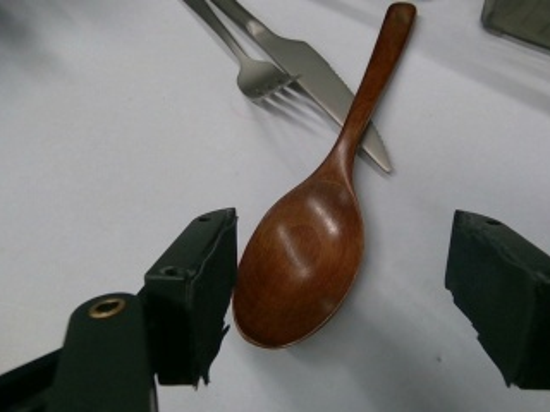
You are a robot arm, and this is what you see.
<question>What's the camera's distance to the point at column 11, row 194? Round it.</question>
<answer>Around 8 inches</answer>
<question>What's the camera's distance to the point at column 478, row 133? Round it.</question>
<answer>Around 6 inches</answer>
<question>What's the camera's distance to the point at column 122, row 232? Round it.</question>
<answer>Around 7 inches</answer>
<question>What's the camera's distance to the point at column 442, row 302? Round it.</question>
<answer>Around 5 inches</answer>
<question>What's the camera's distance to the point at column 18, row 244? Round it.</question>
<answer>Around 7 inches</answer>
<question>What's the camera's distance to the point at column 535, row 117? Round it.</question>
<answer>Around 6 inches</answer>
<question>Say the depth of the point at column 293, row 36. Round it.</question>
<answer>Around 8 inches</answer>
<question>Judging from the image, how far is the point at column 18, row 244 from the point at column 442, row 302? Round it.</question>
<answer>Around 8 inches</answer>
